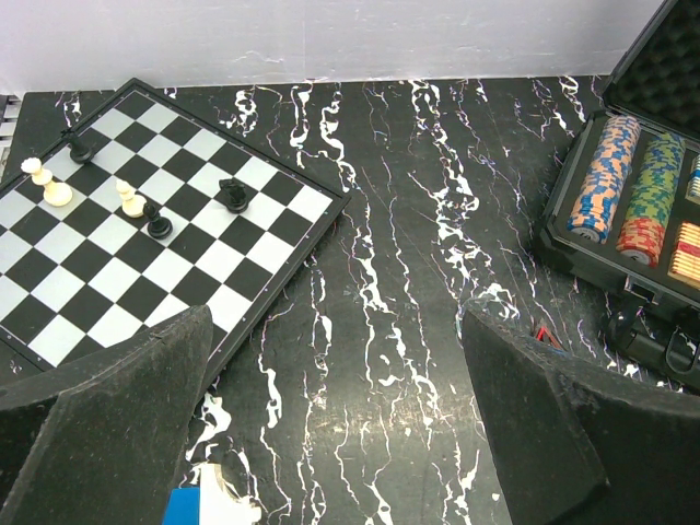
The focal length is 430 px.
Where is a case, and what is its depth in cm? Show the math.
Location: (652, 86)
Edges: (552, 195), (685, 195)
Span in pixels = 685 - 552 = 133 px
Actual span ≈ 14.6 cm
Depth = focal length * actual span / span in pixels = 430 * 14.6 / 133 = 47.2 cm
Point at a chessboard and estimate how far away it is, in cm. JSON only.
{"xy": [89, 281], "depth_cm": 40.6}
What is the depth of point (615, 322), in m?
0.43
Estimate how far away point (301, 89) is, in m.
0.56
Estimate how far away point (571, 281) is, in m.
0.46
